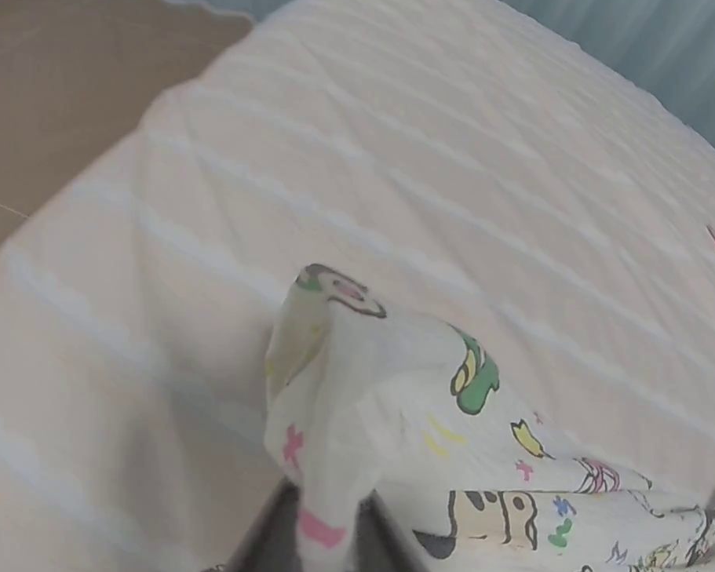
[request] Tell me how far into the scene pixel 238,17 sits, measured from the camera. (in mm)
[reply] approx. 1248 mm
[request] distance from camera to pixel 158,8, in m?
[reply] approx. 1.134 m
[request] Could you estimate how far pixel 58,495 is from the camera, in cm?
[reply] approx. 14.1 cm
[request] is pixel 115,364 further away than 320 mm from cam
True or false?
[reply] false
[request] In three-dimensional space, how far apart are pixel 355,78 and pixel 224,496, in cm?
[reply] approx. 39.9 cm
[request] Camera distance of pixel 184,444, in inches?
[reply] approx. 6.9 in
